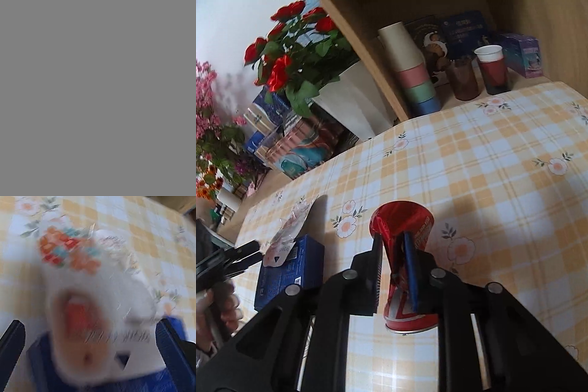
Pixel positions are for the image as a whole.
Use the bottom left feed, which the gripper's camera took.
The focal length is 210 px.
Input: quick check: the white printed wrapper at pixel column 100, row 311 or point column 26, row 203 closer to cam? Answer in a sentence.
Output: Of the white printed wrapper at pixel column 100, row 311 and point column 26, row 203, the camera is closer to the white printed wrapper at pixel column 100, row 311.
Input: Which of point column 195, row 362 and point column 143, row 341 is at the greater distance from the camera? Answer in a sentence.
Output: Of point column 195, row 362 and point column 143, row 341, the more distant from the viewpoint is point column 143, row 341.
Input: Depth of point column 22, row 275 from the viewer? I need it in meters. Answer in a sentence.
Output: Relative to the camera, point column 22, row 275 sits at a depth of 0.173 m.
Input: distance from point column 143, row 341 to point column 195, row 362? I need it in meters. Answer in a sentence.
Output: As the crow flies, point column 143, row 341 to point column 195, row 362 is 0.084 m.
